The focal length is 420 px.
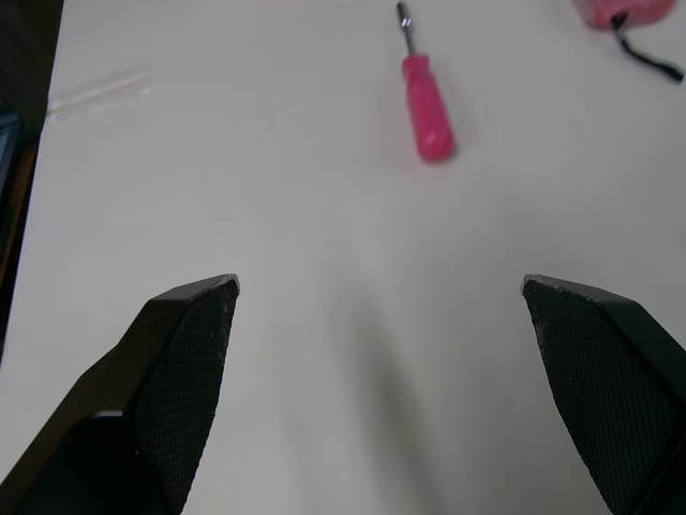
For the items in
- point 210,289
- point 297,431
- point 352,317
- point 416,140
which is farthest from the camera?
point 416,140

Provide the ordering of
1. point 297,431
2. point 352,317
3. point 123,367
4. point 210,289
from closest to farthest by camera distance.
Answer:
point 123,367 → point 210,289 → point 297,431 → point 352,317

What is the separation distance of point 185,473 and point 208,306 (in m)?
0.029

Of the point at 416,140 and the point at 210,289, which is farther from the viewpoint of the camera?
the point at 416,140

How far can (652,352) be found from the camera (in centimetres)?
6.3

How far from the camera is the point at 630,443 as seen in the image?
6.4 centimetres

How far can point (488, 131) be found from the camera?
23.7 cm

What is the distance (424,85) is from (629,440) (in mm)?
221

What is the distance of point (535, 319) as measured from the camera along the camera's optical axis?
0.316ft

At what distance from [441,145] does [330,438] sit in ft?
0.512

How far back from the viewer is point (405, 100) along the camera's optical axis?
0.259m

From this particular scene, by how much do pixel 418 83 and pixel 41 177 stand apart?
27.9 cm

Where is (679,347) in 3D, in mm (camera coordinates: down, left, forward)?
(14, -51, 63)

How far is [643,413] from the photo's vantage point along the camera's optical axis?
0.203ft

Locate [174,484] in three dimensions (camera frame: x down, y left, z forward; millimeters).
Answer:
(36, 27, 66)

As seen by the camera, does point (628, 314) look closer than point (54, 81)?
Yes

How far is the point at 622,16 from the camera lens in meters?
0.265

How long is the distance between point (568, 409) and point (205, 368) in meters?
0.070

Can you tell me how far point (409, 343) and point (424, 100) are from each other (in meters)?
0.141

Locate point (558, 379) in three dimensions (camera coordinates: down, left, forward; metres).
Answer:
(0.025, -0.044, 0.085)

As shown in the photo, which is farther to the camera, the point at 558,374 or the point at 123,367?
the point at 558,374

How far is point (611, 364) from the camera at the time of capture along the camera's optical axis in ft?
0.226

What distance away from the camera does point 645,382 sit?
61mm
